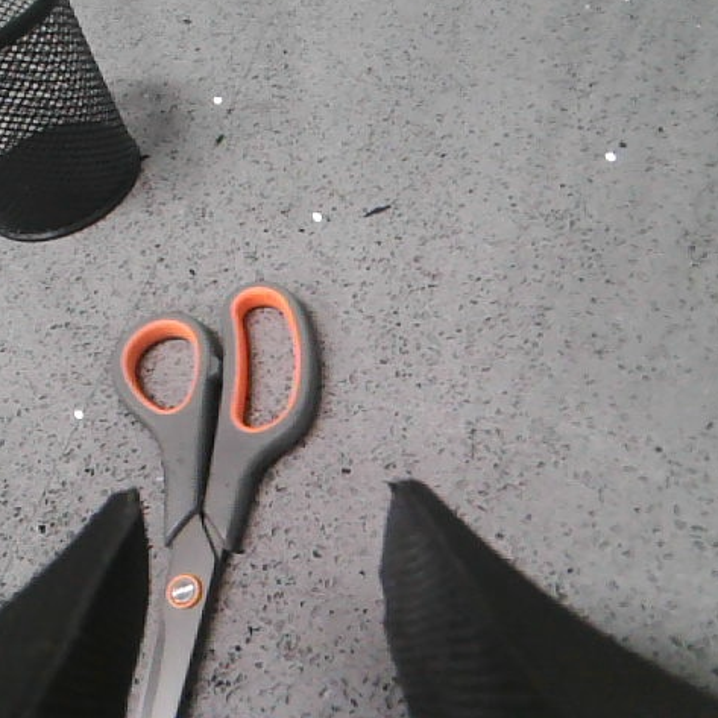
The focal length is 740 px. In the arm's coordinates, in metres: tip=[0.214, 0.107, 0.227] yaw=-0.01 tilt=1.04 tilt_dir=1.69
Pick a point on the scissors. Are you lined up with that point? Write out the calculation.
Scissors: at (219, 454)
Going straight down, the gripper lands at: (375, 705)
Offset right in the picture ≈ -0.042 m
Offset up in the picture ≈ 0.079 m
Picture right, in the arm's axes = (cos(yaw), sin(yaw)) = (cos(-0.01), sin(-0.01)) = (1.000, -0.010)
Picture up, in the arm's axes = (-sin(yaw), cos(yaw)) = (0.010, 1.000)
Move = offset right · picture right + offset up · picture up = -0.042 · (1.000, -0.010) + 0.079 · (0.010, 1.000) = (-0.041, 0.079) m
Target = tip + move = (0.214, 0.107) + (-0.041, 0.079) = (0.173, 0.186) m
Length of the move = √((-0.041)² + 0.079²) = 0.089 m
Lined up (within 0.02 m)? 0.089 ≥ 0.02, so no
